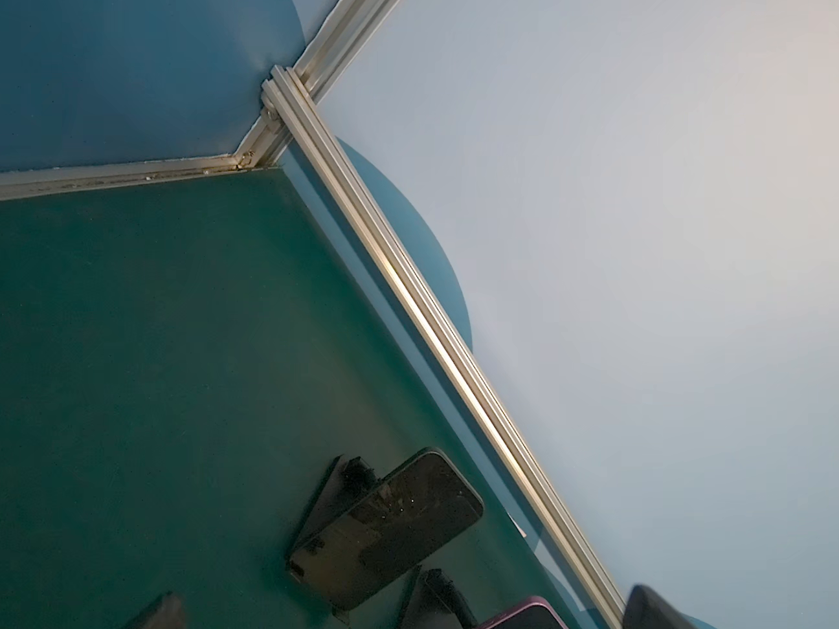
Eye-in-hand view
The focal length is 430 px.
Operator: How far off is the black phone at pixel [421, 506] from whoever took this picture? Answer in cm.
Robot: about 31.8 centimeters
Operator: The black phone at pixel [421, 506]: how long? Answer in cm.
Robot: about 14.6 centimeters
